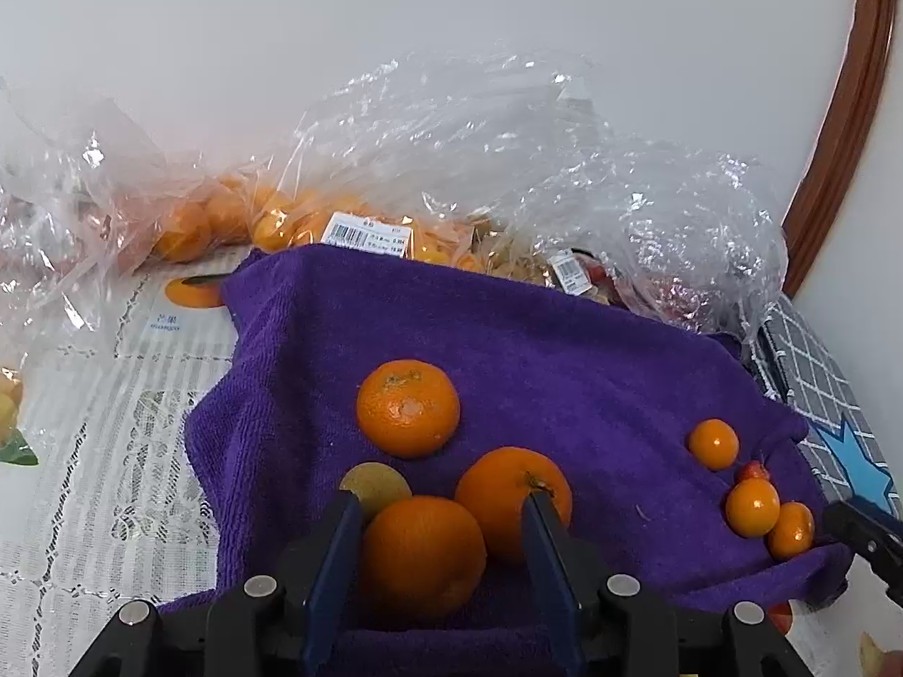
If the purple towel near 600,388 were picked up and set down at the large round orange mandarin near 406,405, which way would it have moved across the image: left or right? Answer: Left.
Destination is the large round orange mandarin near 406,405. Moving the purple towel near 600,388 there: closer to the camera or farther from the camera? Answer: Closer.
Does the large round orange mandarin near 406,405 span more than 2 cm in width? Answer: Yep.
